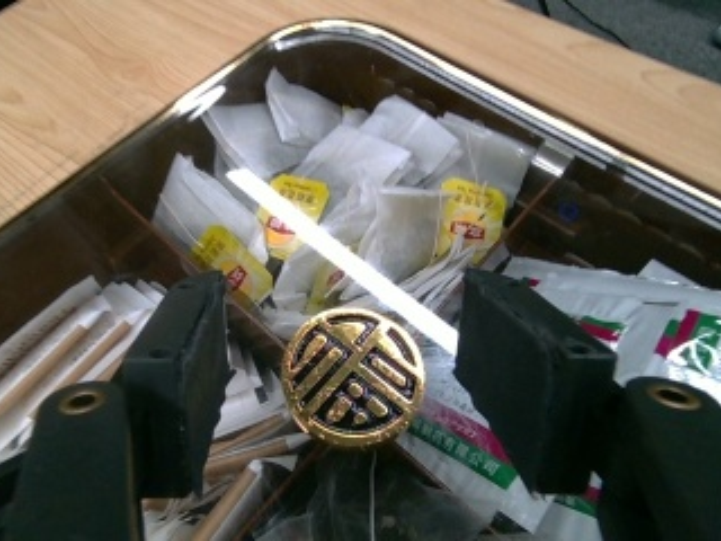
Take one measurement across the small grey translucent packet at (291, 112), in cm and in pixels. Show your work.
Actual size ≈ 3.0 cm
Endpoints: (266, 98), (327, 132)
Size in the image = √((327 − 266)² + (132 − 98)²) = 70 px
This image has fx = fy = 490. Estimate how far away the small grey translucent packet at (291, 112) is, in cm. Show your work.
Distance from the camera = focal length × actual size / size in the image = 490 × 3.0 / 70 = 21.0 cm
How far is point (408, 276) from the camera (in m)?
0.167
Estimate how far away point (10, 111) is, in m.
0.284
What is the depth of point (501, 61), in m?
0.278
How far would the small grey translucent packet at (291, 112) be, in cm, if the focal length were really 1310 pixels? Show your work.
Distance from the camera = focal length × actual size / size in the image = 1310 × 3.0 / 70 = 56.1 cm
